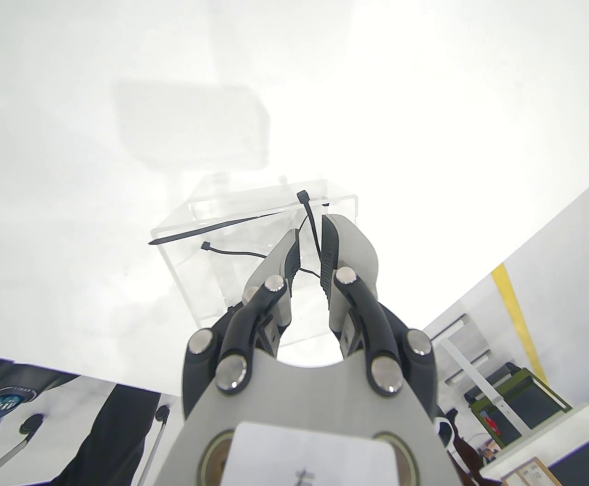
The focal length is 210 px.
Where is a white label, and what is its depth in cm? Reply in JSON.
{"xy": [264, 454], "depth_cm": 4.4}
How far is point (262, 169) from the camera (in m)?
0.125
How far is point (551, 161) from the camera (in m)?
0.182
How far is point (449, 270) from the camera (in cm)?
20.8
